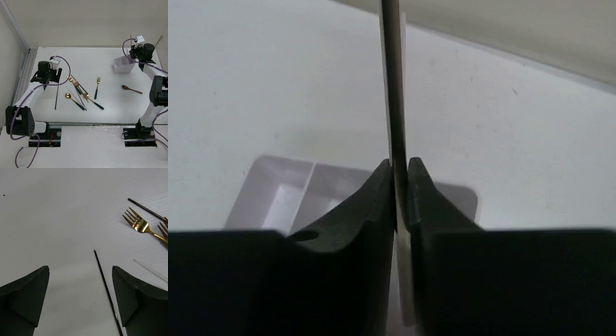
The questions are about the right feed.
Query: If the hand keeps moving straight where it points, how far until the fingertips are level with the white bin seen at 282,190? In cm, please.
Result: 7 centimetres
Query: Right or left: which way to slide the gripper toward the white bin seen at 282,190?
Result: left
